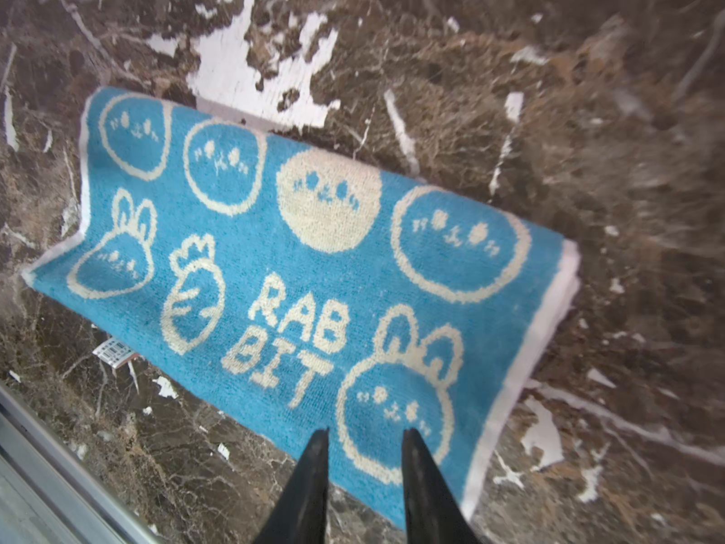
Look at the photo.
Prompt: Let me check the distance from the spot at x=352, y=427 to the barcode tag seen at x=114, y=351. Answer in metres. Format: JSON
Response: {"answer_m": 0.165}

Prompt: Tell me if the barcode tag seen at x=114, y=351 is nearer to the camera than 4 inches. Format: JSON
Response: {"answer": false}

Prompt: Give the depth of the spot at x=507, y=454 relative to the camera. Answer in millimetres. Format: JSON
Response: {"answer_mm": 134}

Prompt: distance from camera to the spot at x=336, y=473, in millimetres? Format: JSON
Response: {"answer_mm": 126}

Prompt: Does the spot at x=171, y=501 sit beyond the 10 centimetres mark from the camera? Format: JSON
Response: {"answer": true}

